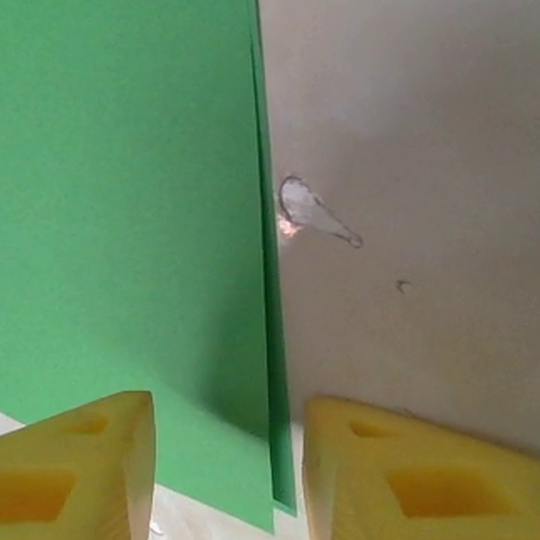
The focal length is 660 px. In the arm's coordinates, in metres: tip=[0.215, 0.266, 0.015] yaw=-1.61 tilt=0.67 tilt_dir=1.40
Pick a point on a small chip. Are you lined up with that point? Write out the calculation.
Small chip: pixel (309, 210)
Going straight down, the gripper lands at: (252, 406)
Offset right in the image ≈ 0.008 m
Offset up in the image ≈ 0.033 m
Image right, in the arm's axes = (cos(yaw), sin(yaw)) = (cos(-1.61), sin(-1.61)) = (-0.039, -0.999)
Image up, in the arm's axes = (-sin(yaw), cos(yaw)) = (0.999, -0.039)
Move = offset right × image right + offset up × image up = 0.008 × (-0.039, -0.999) + 0.033 × (0.999, -0.039) = (0.033, -0.009) m
New position = tip + move = (0.215, 0.266) + (0.033, -0.009) = (0.248, 0.257) m
Distance to move = √(0.033² + (-0.009)²) = 0.034 m
Lined up (within 0.02 m)? 0.034 ≥ 0.02, so no
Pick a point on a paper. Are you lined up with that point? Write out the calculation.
Paper: pixel (61, 103)
Going straight down, the gripper lands at: (252, 406)
Offset right in the image ≈ -0.038 m
Offset up in the image ≈ 0.041 m
Image right, in the arm's axes = (cos(yaw), sin(yaw)) = (cos(-1.61), sin(-1.61)) = (-0.039, -0.999)
Image up, in the arm's axes = (-sin(yaw), cos(yaw)) = (0.999, -0.039)
Move = offset right × image right + offset up × image up = -0.038 × (-0.039, -0.999) + 0.041 × (0.999, -0.039) = (0.042, 0.036) m
New position = tip + move = (0.215, 0.266) + (0.042, 0.036) = (0.257, 0.302) m
Distance to move = √(0.042² + 0.036²) = 0.055 m
Lined up (within 0.02 m)? 0.055 ≥ 0.02, so no
